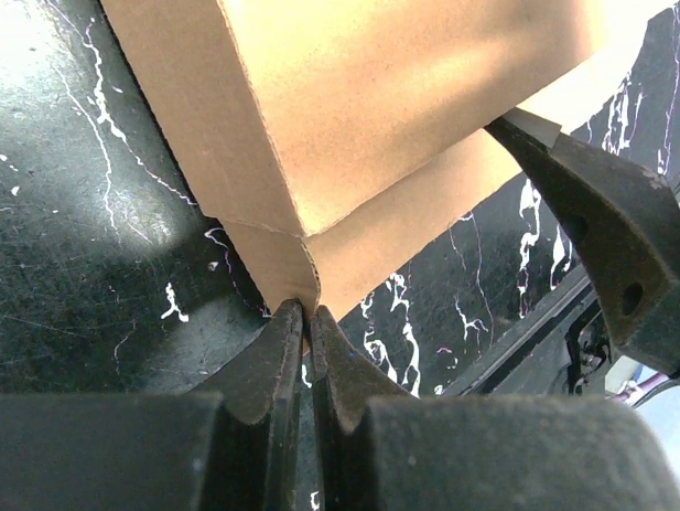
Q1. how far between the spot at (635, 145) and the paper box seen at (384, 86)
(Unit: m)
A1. 0.343

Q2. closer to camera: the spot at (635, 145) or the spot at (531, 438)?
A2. spot at (531, 438)

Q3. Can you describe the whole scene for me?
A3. A brown cardboard box sits on a glossy black surface covered in white streaks and specks. Dark gripper jaws at the bottom of the view are at the edge of the cardboard, and another dark, angular tool with holes in it reaches in from the right. A few blurry items can be seen past the table edge at the lower right.

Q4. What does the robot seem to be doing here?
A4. It seems to be gripping the edge of a cardboard box, perhaps to fold or move one of its flaps.

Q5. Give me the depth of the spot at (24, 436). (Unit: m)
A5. 0.030

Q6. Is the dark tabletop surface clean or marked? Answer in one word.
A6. Marked

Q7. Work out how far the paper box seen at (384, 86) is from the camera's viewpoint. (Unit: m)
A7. 0.119

